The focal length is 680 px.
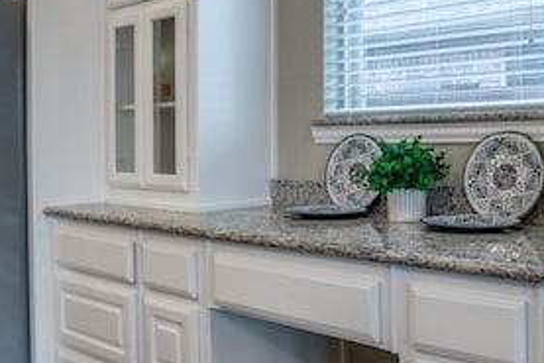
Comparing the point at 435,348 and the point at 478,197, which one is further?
the point at 478,197

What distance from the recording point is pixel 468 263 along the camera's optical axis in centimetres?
146

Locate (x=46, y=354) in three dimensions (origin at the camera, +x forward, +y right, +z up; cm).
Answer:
(287, -89, -68)

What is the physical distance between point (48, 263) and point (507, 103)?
1904 mm

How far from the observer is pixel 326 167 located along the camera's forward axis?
2.57m

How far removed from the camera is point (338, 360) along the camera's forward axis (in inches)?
99.4

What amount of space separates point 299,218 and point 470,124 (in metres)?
0.65

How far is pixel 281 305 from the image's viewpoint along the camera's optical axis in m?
1.91

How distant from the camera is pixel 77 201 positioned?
2.95 metres

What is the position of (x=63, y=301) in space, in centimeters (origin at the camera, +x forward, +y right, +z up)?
(281, -81, -47)

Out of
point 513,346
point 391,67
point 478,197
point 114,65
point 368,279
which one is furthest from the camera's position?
point 114,65

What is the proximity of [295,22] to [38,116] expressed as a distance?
1096mm

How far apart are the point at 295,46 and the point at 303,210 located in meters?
0.74

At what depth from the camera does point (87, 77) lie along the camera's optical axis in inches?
116

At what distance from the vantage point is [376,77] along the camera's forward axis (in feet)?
8.28

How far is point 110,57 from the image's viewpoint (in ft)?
9.66

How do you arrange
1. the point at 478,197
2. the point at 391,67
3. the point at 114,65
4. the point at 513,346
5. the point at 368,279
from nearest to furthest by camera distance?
the point at 513,346
the point at 368,279
the point at 478,197
the point at 391,67
the point at 114,65

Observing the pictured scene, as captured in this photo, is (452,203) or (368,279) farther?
(452,203)

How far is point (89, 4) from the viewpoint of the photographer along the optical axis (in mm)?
2934

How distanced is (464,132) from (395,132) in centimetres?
28

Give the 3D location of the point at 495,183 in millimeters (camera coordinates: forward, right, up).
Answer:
(2061, 699, -6)

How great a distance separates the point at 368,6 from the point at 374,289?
50.1 inches

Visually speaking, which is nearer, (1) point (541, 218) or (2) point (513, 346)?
(2) point (513, 346)
